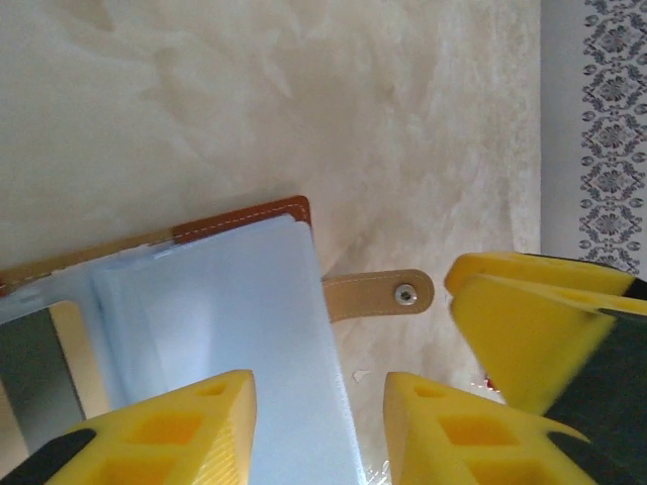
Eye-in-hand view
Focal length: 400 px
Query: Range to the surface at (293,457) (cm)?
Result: It's roughly 15.8 cm from the lens.
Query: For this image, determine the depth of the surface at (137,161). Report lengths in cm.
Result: It's roughly 11.4 cm from the lens.
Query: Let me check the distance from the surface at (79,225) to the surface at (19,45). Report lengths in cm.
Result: It's about 4.3 cm.
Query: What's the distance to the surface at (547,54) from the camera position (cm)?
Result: It's 54.0 cm away.
